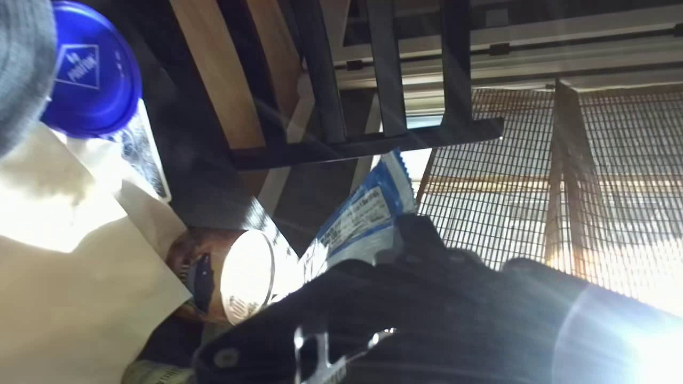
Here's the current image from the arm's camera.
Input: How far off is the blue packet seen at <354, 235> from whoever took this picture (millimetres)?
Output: It's roughly 178 mm from the lens.
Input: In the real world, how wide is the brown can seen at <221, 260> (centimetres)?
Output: About 9.0 cm across.
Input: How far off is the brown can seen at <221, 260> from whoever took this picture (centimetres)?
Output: I'd say 31.2 cm.
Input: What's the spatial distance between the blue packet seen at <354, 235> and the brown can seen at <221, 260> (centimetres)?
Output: Best guess: 17.2 cm.
